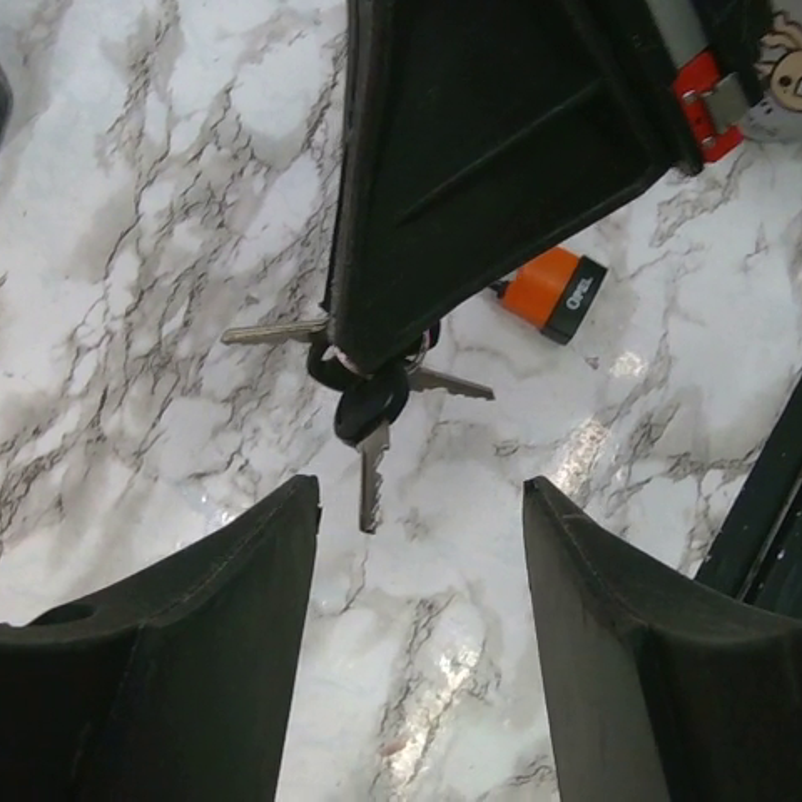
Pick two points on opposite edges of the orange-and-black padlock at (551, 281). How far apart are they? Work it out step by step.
Actual span ≈ 4.3 cm
Edges: (527, 319), (571, 252)
Span in pixels = √((571 − 527)² + (319 − 252)²) = 80 px
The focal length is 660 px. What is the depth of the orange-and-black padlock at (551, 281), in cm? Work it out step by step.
Depth = focal length × actual span ÷ span in pixels = 660 × 4.3 ÷ 80 = 35.5 cm
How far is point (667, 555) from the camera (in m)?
0.35
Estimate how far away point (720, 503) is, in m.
0.36
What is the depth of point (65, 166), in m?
0.33
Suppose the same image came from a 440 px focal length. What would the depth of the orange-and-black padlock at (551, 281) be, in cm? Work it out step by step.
Depth = focal length × actual span ÷ span in pixels = 440 × 4.3 ÷ 80 = 23.6 cm
